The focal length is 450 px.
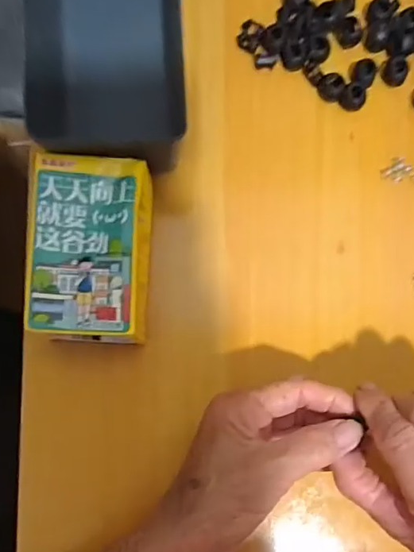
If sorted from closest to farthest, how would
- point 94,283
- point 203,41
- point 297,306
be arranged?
1. point 94,283
2. point 297,306
3. point 203,41

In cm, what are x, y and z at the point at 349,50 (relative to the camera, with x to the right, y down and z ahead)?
(10.4, -15.3, 36.0)

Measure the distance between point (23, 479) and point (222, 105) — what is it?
287 millimetres

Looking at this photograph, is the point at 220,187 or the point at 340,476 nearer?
the point at 340,476

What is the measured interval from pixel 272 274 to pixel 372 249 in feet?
0.241

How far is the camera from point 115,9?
36.6 centimetres

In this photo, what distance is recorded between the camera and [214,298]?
1.026 feet

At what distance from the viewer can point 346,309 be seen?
1.017ft

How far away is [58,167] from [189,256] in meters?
0.093

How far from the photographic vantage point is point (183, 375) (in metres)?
0.301

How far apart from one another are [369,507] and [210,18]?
0.343 metres

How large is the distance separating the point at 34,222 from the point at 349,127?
0.223 m

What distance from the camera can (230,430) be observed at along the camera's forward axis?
22.8cm

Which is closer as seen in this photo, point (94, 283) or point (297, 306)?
point (94, 283)

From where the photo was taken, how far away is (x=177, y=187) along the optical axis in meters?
0.335

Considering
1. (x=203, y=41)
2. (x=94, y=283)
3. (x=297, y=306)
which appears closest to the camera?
(x=94, y=283)

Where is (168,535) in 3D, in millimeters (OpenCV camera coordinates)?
(-19, 130, 205)

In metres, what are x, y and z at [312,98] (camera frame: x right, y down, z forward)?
(0.077, -0.119, 0.351)

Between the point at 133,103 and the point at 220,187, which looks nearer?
the point at 220,187

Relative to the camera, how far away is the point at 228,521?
200 mm

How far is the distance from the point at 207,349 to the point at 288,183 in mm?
128

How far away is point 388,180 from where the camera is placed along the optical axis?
0.336 metres

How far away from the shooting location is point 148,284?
31.3 centimetres
